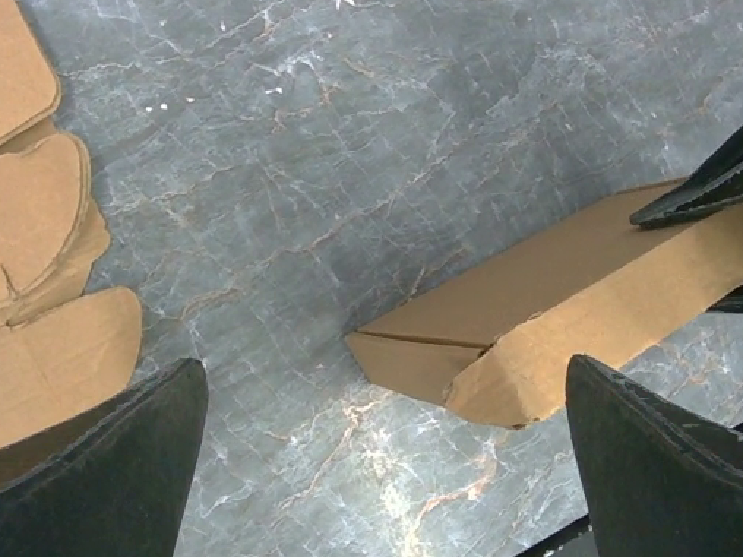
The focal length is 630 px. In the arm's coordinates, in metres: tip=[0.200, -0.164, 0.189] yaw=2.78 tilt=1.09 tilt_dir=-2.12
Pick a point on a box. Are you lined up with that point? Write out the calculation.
Box: pixel (603, 282)
Spot straight below the gripper: (265, 388)
Gap right in the picture ≈ 0.100 m
Gap up in the picture ≈ 0.036 m
Picture right, in the arm's axes = (cos(yaw), sin(yaw)) = (cos(2.78), sin(2.78)) = (-0.935, 0.354)
Picture up, in the arm's axes = (-sin(yaw), cos(yaw)) = (-0.354, -0.935)
Move = gap right · picture right + gap up · picture up = 0.100 · (-0.935, 0.354) + 0.036 · (-0.354, -0.935) = (-0.106, 0.002) m
Goal = tip + move = (0.200, -0.164) + (-0.106, 0.002) = (0.094, -0.162) m
Length of the move = √((-0.106)² + 0.002²) = 0.106 m
Lined up (within 0.02 m)? 0.106 ≥ 0.02, so no
